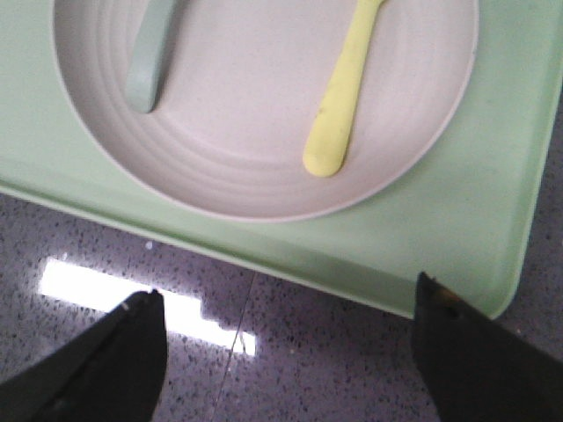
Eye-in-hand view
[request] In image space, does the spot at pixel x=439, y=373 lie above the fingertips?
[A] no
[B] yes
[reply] A
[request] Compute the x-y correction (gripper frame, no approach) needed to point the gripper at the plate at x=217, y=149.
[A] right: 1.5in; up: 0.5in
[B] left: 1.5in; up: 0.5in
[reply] B
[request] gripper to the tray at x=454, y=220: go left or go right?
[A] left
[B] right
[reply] B
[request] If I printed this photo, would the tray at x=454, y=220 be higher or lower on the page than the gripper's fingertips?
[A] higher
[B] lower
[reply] A
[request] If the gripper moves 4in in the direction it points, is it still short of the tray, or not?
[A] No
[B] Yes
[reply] B
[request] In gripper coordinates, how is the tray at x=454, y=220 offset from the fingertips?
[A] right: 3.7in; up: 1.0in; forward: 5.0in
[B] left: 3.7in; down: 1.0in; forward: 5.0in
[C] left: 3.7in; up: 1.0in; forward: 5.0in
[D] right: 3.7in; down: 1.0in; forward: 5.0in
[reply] D
